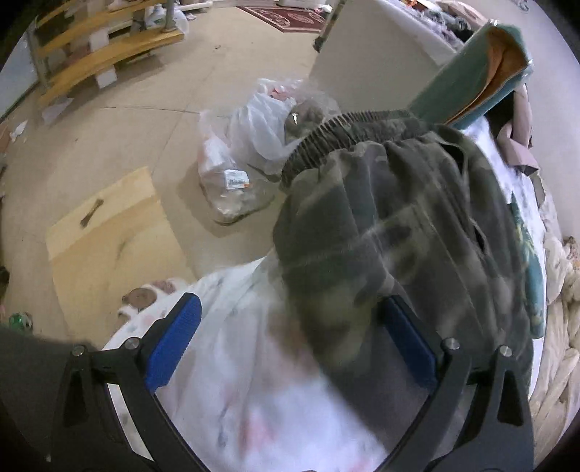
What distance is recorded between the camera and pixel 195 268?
1.731 feet

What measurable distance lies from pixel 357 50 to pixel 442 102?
360mm

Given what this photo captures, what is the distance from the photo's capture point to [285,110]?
0.523 meters

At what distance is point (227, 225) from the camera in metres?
0.584

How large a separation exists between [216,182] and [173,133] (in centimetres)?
30.0

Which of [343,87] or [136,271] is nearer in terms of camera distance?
[136,271]

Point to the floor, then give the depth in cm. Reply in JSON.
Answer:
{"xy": [127, 127], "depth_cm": 57.1}

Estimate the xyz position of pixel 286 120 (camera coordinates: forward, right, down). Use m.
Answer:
(0.531, -0.012, -0.295)

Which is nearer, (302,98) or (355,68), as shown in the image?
(355,68)

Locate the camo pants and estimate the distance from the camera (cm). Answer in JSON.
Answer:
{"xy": [399, 218], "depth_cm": 12.4}

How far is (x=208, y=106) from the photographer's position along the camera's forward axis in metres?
0.690

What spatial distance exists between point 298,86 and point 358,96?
0.195m

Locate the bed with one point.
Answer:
(290, 399)

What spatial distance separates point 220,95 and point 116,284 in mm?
753

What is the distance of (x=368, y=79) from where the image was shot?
45.9 cm

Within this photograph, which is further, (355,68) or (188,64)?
(188,64)

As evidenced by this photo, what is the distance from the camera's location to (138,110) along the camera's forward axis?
0.601 m

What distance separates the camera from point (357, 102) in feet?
1.742

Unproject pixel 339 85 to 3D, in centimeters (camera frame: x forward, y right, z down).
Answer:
(54.6, 14.2, -43.7)

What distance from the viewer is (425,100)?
25.3cm
